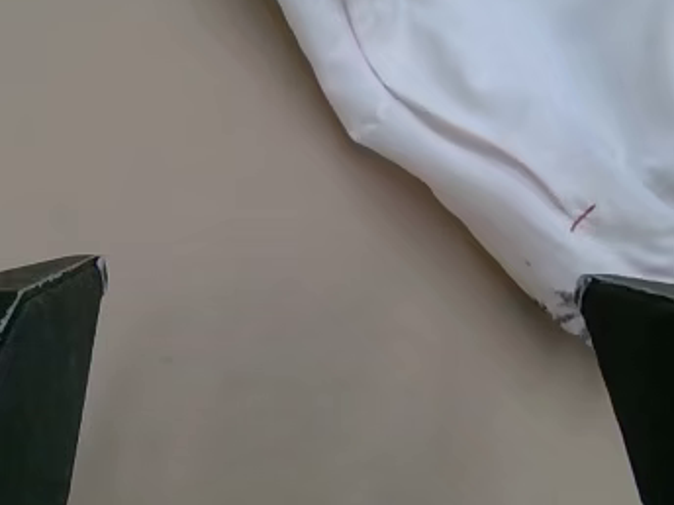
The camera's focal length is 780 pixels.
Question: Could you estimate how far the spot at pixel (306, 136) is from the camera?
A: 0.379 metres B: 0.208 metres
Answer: B: 0.208 metres

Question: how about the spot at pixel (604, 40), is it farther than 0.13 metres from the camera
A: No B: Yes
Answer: B: Yes

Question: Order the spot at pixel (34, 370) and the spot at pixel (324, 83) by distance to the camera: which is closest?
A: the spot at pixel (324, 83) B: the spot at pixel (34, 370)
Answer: B: the spot at pixel (34, 370)

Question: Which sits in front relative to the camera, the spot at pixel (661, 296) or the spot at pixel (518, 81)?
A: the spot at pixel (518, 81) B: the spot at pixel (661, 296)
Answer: B: the spot at pixel (661, 296)

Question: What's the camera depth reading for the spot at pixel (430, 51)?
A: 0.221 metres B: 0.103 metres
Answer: A: 0.221 metres

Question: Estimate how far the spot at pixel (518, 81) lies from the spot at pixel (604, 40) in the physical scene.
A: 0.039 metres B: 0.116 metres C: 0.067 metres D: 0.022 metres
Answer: A: 0.039 metres

